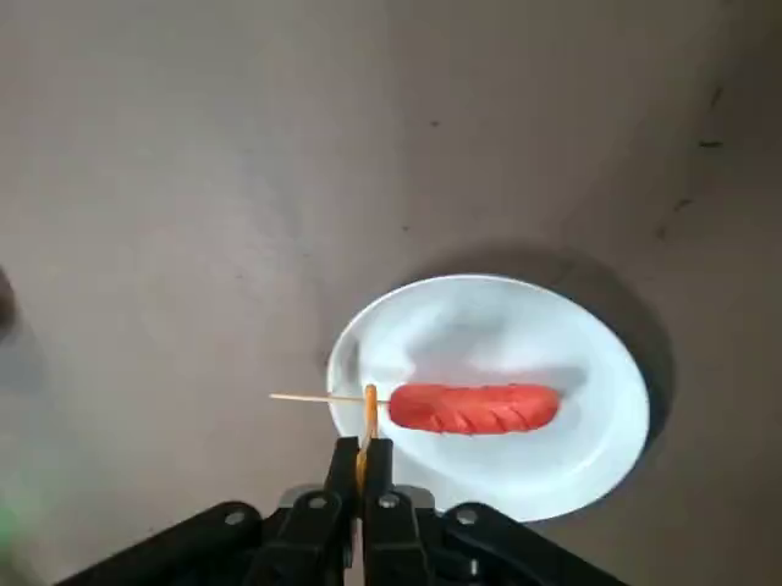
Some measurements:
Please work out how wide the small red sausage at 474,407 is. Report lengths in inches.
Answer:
1.0
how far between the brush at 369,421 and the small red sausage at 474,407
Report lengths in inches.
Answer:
4.1
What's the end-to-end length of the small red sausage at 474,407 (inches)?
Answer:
3.8
